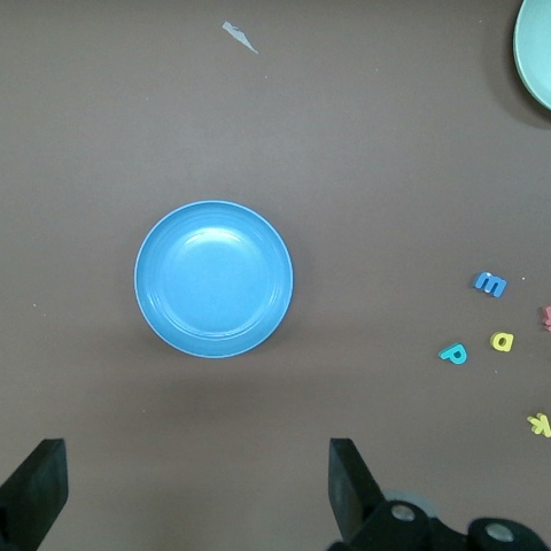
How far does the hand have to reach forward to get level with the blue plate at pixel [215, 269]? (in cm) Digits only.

41

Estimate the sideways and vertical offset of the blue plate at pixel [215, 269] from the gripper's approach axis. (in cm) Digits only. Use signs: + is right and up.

-1, 4

